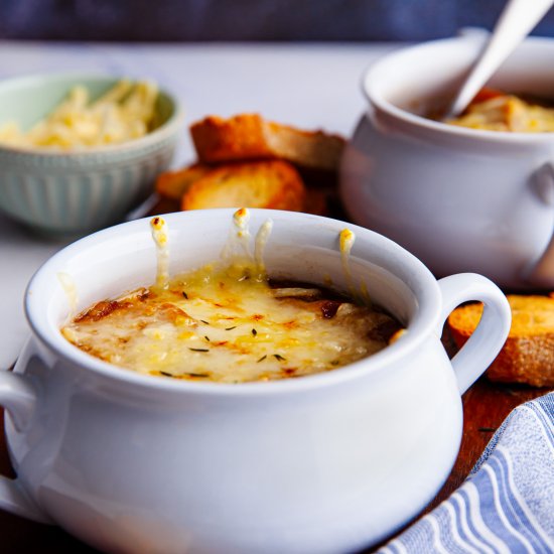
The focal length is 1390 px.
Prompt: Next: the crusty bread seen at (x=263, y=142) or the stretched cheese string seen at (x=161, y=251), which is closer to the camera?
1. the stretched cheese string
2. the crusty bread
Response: 1.

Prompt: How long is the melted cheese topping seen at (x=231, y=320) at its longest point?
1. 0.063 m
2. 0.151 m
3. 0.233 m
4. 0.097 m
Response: 4.

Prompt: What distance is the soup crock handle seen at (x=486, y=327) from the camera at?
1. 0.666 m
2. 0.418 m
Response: 2.

